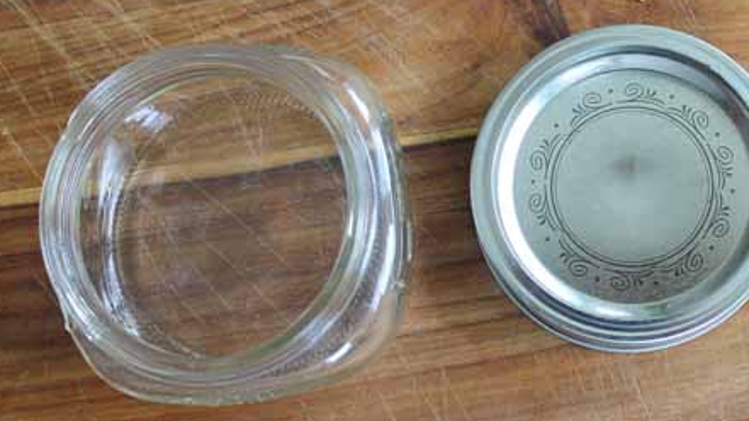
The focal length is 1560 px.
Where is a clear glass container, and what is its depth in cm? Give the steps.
Position in the image: (228, 223)
Edges: (61, 301), (398, 148)
Size in pixels = √((398 − 61)² + (301 − 148)²) = 370 px
True size ≈ 10.3 cm
Distance = focal length × true size / size in pixels = 1560 × 10.3 / 370 = 43.4 cm
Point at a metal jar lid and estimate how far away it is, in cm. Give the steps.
Position in the image: (630, 189)
Edges: (583, 342), (678, 33)
Size in pixels = √((678 − 583)² + (342 − 33)²) = 323 px
True size ≈ 8.8 cm
Distance = focal length × true size / size in pixels = 1560 × 8.8 / 323 = 42.5 cm
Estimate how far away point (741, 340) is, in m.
0.429
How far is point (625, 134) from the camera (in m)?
0.429
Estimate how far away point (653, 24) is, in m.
0.437
